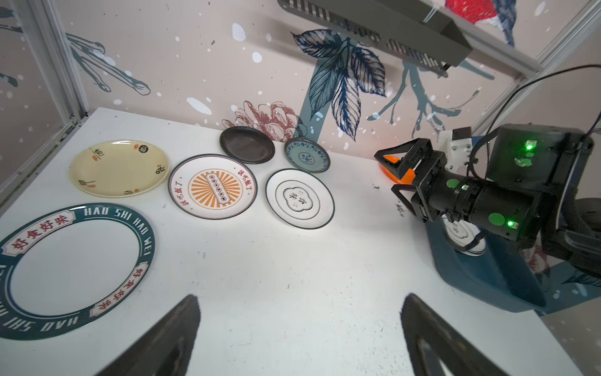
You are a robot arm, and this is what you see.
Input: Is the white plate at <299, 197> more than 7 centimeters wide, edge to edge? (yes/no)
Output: Yes
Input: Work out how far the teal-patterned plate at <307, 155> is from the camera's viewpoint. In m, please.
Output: Maybe 0.667 meters.
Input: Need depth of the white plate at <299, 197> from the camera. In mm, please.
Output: Close to 539 millimeters.
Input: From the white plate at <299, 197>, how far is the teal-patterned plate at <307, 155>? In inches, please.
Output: 6.9 inches
